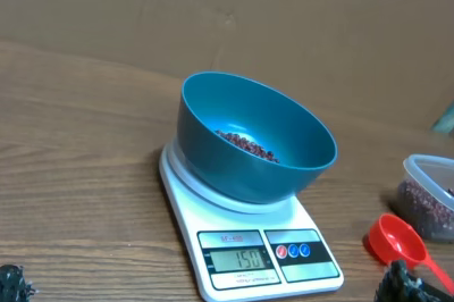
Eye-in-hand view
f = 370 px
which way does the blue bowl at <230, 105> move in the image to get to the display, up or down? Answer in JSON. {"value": "down"}
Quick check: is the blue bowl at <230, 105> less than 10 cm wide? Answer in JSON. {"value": false}
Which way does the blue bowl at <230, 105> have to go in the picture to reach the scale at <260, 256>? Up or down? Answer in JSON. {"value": "down"}
